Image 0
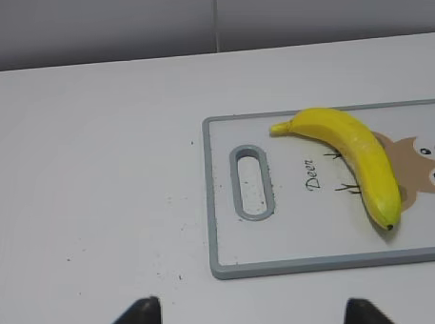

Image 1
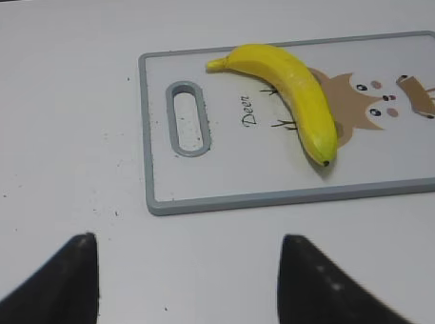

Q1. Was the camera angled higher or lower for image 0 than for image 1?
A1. higher

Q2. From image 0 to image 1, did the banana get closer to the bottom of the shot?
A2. no

